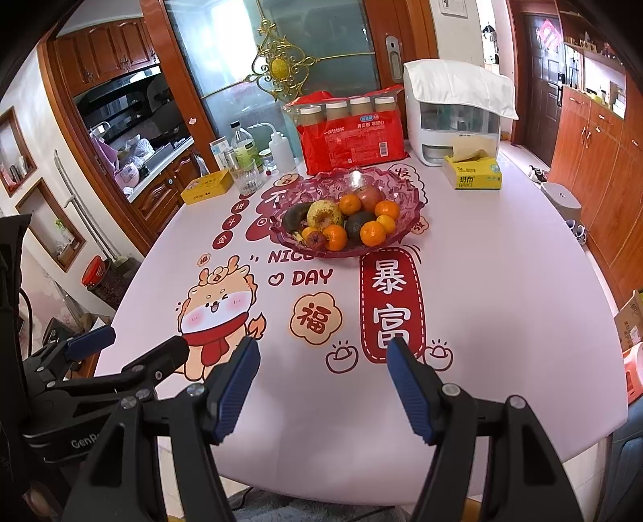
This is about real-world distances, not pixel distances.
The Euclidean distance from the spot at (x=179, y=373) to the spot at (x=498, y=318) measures 527 mm.
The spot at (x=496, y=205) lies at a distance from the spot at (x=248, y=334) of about 582 mm.
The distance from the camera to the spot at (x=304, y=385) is 307 mm.
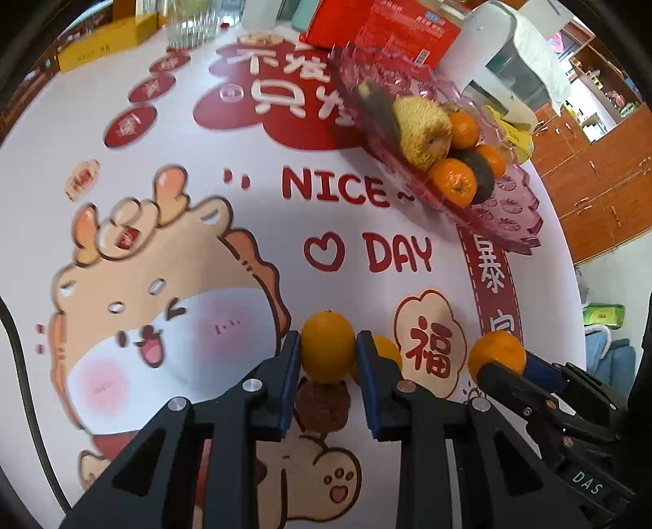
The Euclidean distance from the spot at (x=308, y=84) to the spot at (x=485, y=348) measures 312 mm.
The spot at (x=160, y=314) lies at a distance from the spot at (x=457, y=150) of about 283 mm.
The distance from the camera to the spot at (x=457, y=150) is 201 mm.
